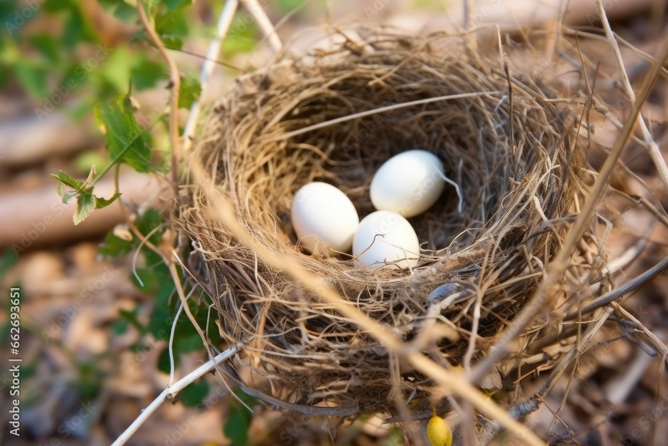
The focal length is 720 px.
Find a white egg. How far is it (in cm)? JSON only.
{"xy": [408, 183], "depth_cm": 21.4}
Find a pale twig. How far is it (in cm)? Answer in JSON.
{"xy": [375, 112], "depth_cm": 21.3}
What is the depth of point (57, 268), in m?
0.297
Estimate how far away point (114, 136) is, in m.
0.182
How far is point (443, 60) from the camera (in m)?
0.217
